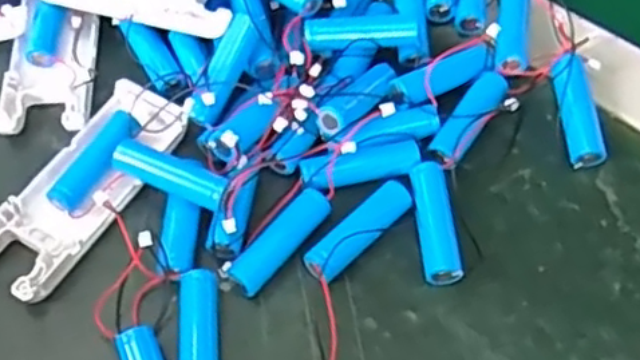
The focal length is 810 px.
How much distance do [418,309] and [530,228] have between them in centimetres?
6.0

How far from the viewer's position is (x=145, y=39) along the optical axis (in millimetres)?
369

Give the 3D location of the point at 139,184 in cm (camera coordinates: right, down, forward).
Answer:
(-7.6, 0.2, 34.0)

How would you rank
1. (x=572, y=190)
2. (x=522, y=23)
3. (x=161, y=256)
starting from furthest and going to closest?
1. (x=522, y=23)
2. (x=572, y=190)
3. (x=161, y=256)

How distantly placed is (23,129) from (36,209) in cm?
4.8

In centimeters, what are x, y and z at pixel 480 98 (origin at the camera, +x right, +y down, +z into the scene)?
(7.0, -3.6, 36.2)

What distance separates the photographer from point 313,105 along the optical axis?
33.5cm

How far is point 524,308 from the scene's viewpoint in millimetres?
319

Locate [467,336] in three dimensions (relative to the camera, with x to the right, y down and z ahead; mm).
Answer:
(56, 59, 311)

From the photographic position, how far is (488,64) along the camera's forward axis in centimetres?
36.9

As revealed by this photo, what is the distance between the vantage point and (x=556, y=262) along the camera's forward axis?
0.33 m

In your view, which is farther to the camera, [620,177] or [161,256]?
[620,177]

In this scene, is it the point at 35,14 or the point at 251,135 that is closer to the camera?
the point at 251,135

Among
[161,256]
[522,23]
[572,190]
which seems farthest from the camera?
[522,23]

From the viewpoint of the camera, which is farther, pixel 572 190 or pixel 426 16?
pixel 426 16

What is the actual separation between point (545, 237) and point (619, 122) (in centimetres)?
7.1

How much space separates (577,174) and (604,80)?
5.1 cm

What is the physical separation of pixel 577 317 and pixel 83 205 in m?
0.20

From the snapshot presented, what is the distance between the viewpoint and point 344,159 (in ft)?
1.12

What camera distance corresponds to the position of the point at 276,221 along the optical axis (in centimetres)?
32.4

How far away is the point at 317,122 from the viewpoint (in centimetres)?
33.7

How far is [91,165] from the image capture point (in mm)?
333
